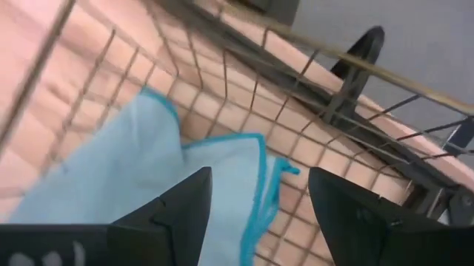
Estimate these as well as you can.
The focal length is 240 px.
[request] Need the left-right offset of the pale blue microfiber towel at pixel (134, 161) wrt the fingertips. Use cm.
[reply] 10.7 centimeters to the left or so.
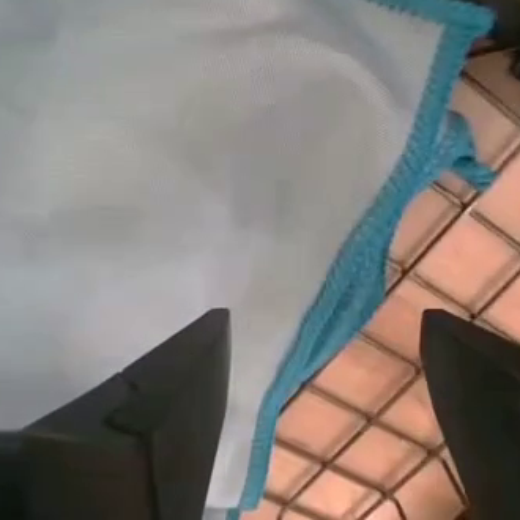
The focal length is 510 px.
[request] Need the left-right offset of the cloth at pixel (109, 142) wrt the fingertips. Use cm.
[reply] 5.4 centimeters to the left or so.
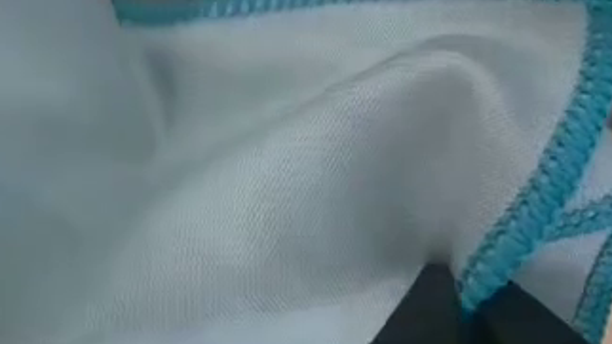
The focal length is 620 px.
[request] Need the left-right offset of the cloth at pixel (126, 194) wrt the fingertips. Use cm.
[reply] 6.1 centimeters to the left or so.
